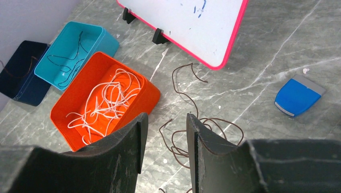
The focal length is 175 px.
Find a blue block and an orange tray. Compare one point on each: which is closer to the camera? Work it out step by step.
Blue block: at (298, 94), depth ≈ 23.9 cm
Orange tray: at (144, 98), depth ≈ 31.6 cm
Depths: 23.9 < 31.6
Closer: blue block
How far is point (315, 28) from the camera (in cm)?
28.4
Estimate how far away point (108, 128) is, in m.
0.37
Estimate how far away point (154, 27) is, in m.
0.39
